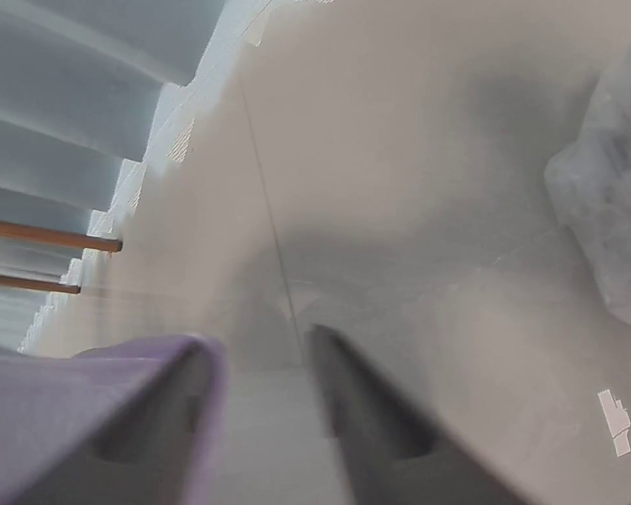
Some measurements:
How far back from the lens is the spot at <242, 92>? Round it.
Estimated at 0.35 meters.
The spot at <117, 113> is less than 0.98 meters from camera, true? (Y/N)
Y
Which is the more distant of the spot at <566, 203> and the spot at <270, 30>?
the spot at <270, 30>
Checking: how far is the spot at <119, 332> from my camera right now? Round it.
Around 0.54 meters.
i need the depth for the spot at <117, 265>
Round it.
Approximately 0.58 meters.
